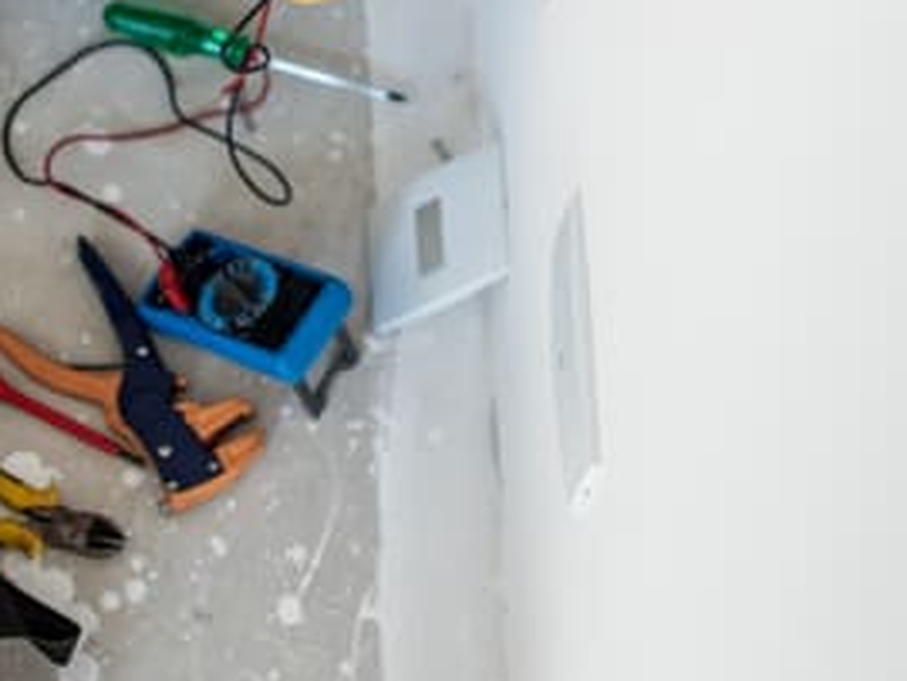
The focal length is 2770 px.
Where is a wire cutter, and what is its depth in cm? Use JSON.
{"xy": [146, 399], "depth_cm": 167.2}
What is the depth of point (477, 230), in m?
1.638
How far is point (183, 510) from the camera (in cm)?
167.2
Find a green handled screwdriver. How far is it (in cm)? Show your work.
Location: (220, 45)
Edge pixels: (106, 11), (406, 99)
Apparent span = √((406 - 106)² + (99 - 11)²) = 313 px
Real span ≈ 20.0 cm
Distance from the camera = focal length · real span / apparent span = 2770 · 20.0 / 313 = 177.0 cm
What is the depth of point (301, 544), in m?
1.674
